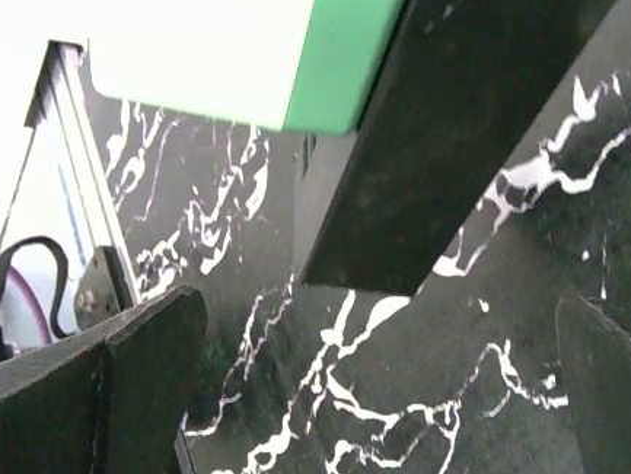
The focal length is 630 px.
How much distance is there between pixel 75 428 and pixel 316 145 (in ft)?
0.257

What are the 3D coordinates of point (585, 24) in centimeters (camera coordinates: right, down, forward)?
(4.4, -3.5, 9.7)

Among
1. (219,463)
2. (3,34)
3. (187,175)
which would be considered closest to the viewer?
(219,463)

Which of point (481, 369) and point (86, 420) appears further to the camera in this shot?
point (481, 369)

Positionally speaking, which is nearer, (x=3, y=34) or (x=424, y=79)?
(x=424, y=79)

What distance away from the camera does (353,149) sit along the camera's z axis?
12.0 cm

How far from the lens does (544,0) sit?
0.095 meters

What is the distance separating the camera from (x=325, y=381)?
0.863ft

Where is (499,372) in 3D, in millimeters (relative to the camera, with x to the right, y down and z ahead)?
(58, 43, 193)

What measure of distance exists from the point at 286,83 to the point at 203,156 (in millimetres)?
258

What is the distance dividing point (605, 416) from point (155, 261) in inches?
13.03

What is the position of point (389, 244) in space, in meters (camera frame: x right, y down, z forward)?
(0.017, 0.002, 0.140)

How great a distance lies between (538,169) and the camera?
184 millimetres

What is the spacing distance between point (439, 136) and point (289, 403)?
0.193 metres

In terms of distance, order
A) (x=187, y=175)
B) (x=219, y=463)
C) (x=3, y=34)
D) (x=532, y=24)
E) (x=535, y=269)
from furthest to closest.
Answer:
(x=3, y=34) > (x=187, y=175) > (x=219, y=463) > (x=535, y=269) > (x=532, y=24)

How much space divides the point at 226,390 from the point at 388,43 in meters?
0.252

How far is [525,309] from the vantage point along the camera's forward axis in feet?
0.609

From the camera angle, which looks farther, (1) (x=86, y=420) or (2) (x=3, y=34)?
(2) (x=3, y=34)

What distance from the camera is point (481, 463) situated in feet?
0.646

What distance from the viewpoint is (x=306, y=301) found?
0.904 ft

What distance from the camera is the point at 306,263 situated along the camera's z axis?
0.146m

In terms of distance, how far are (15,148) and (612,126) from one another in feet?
2.009

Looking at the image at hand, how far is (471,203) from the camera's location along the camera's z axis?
13.1 cm
